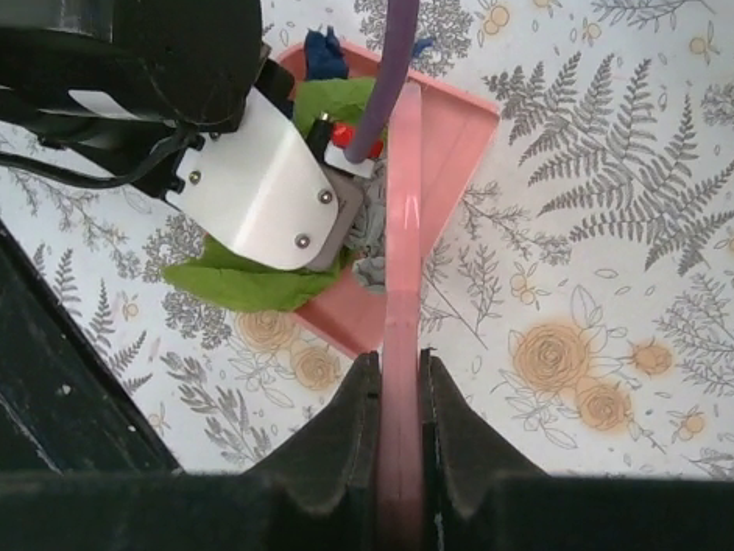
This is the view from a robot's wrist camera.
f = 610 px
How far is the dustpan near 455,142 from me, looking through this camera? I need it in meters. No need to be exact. 0.31 m.
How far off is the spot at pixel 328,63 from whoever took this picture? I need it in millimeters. 277 mm.
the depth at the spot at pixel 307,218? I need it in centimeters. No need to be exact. 24 cm.
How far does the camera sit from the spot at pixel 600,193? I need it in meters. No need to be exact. 0.34 m.
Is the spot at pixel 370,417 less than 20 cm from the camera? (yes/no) Yes.
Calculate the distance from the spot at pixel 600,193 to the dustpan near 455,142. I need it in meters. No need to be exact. 0.09 m.
